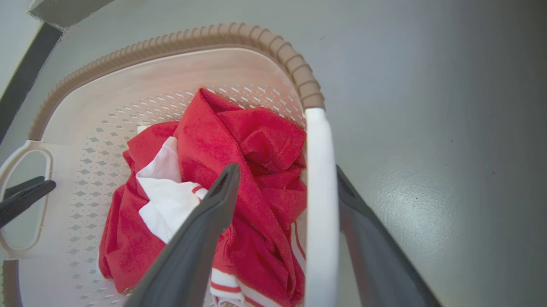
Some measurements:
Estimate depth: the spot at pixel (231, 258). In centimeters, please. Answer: 13.2 cm or so.
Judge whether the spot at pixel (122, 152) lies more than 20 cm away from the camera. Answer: Yes.
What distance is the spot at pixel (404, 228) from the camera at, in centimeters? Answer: That's 19.6 cm.
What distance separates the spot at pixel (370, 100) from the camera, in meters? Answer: Its depth is about 0.235 m.
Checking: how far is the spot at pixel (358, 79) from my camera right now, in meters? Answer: The depth is 0.241 m.
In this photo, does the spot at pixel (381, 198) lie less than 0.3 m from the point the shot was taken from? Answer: Yes.
